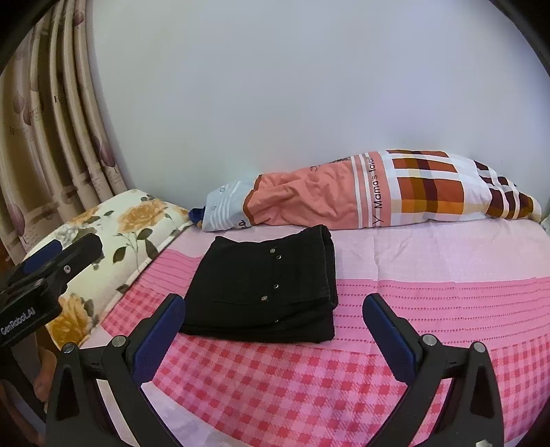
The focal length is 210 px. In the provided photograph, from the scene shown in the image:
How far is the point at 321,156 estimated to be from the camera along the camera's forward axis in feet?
1.768

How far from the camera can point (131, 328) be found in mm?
339

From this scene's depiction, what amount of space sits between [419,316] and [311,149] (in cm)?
47.4

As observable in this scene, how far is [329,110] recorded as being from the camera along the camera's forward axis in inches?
18.05

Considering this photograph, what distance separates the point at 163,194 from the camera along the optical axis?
818mm

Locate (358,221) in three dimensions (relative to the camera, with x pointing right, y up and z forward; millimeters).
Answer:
(185, 26, 432)

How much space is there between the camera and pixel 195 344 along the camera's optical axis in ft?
0.963

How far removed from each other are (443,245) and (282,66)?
558mm

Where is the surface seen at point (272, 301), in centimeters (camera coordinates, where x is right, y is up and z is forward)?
(-0.1, -9.4, 28.9)

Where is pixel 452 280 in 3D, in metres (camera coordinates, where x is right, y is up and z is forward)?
(0.304, -0.079, 0.255)

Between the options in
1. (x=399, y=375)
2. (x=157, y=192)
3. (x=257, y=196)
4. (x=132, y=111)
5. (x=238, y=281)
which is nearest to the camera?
(x=399, y=375)

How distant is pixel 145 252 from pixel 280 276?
39.9cm

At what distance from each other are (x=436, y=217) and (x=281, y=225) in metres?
0.380

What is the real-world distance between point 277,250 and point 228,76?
50.0cm

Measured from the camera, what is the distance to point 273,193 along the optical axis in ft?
1.656

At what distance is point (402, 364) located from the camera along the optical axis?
6.0 centimetres

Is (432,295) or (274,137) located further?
(274,137)

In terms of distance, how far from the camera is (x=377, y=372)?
19.4 centimetres

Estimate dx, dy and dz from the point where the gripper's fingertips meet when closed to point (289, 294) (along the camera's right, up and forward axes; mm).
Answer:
(22, -47, 156)

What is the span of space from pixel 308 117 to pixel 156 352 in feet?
1.852

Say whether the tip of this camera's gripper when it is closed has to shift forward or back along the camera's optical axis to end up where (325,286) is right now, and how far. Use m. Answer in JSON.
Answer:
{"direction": "forward", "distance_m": 0.139}

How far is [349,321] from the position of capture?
0.272 meters

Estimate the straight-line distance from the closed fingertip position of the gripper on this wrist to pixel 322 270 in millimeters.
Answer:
174

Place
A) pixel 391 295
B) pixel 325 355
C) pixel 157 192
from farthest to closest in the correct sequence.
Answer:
1. pixel 157 192
2. pixel 391 295
3. pixel 325 355

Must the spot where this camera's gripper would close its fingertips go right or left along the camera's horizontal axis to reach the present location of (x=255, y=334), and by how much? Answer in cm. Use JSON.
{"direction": "left", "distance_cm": 2.6}

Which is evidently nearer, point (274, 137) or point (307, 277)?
point (307, 277)

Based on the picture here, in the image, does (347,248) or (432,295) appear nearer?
(432,295)
